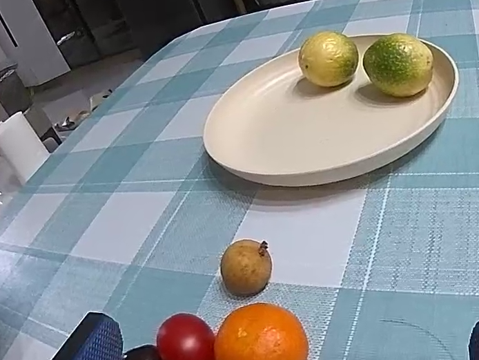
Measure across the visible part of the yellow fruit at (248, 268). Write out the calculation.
True span ≈ 2.8 cm
Edges: (220, 268), (271, 268)
Span in pixels = 271 - 220 = 51 px
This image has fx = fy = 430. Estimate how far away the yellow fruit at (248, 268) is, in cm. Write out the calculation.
Depth = focal length · true span / span in pixels = 430 · 2.8 / 51 = 23.6 cm
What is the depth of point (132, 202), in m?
0.343
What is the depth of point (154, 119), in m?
0.456
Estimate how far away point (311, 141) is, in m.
0.320
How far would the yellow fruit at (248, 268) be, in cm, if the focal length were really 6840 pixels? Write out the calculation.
Depth = focal length · true span / span in pixels = 6840 · 2.8 / 51 = 375.5 cm
